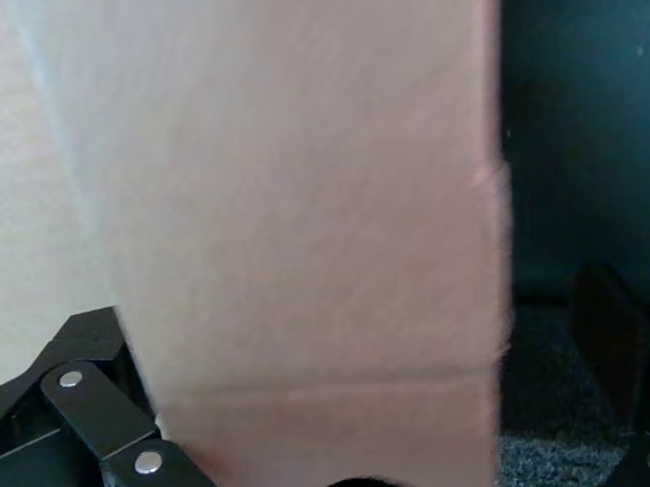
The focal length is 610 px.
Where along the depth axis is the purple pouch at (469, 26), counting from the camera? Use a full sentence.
I can't answer that: there isn't a purple pouch in the photo.
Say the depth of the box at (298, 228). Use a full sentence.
The box at (298, 228) is at a depth of 9.0 cm.
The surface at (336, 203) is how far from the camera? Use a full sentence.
Measured from the camera, the surface at (336, 203) is 8.8 cm away.
